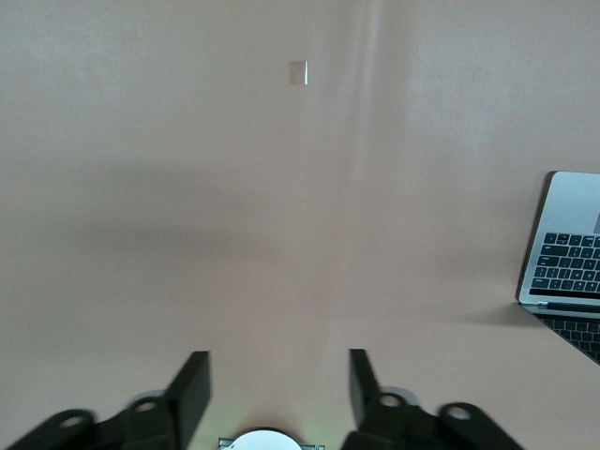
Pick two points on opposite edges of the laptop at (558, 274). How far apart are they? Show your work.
Actual span ≈ 22.7 cm
Endpoints: (558, 172), (558, 334)
Apparent span = 334 - 172 = 162 px
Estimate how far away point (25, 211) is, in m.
0.542
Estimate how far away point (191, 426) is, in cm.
13.2
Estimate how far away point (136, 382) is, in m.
0.631
